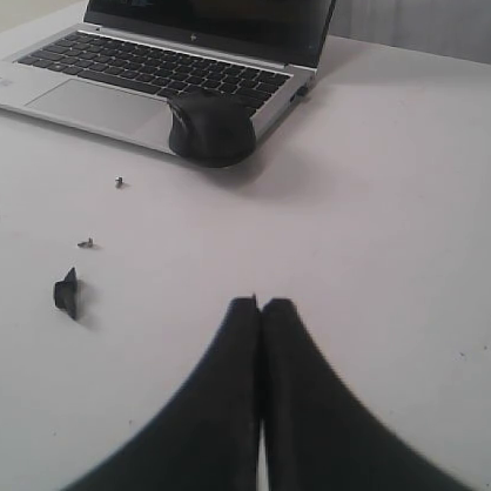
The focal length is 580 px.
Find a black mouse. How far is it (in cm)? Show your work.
Position in the image: (213, 134)
Endpoints: (171, 130), (252, 128)
Size in pixels = √((252 - 171)² + (130 - 128)²) = 81 px
True size ≈ 6.4 cm
Depth = focal length · true size / size in pixels = 580 · 6.4 / 81 = 45.8 cm
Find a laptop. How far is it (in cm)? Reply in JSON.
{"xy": [221, 12], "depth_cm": 63.7}
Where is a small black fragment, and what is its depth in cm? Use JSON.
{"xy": [64, 294], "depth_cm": 33.8}
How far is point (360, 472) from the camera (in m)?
0.062
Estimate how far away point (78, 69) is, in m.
0.591
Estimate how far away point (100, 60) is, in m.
0.611
